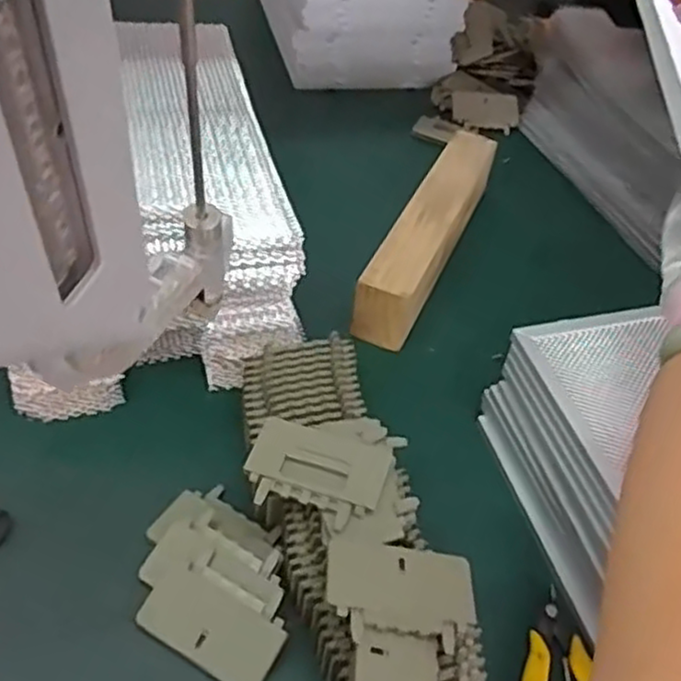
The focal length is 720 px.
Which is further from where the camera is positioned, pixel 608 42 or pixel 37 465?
pixel 608 42

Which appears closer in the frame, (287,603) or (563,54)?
(287,603)

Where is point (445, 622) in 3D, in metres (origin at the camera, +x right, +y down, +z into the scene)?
(0.058, 0.155, 0.400)

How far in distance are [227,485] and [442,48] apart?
2.117 feet

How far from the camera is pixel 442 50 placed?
2.971ft

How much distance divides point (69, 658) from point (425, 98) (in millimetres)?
744

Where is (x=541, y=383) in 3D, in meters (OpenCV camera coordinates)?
(0.141, 0.030, 0.499)

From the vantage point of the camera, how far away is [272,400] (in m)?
0.52

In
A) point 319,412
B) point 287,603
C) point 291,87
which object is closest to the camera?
point 287,603

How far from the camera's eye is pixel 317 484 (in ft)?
1.47

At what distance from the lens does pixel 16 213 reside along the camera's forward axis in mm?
121

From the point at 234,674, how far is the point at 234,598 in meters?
0.04

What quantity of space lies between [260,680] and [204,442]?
17.4cm

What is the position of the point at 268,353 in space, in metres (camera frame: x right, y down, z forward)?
(-0.054, 0.010, 0.546)

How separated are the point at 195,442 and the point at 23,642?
6.47 inches

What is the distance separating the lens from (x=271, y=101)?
2.821 ft

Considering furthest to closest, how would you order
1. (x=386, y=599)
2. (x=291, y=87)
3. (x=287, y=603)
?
(x=291, y=87) → (x=287, y=603) → (x=386, y=599)

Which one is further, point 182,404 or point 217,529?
point 182,404

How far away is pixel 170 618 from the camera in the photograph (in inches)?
17.57

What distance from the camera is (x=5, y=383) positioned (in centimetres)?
53.4

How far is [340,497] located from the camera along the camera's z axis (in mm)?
443

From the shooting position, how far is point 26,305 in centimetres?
13.7

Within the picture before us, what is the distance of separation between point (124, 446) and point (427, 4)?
641 millimetres
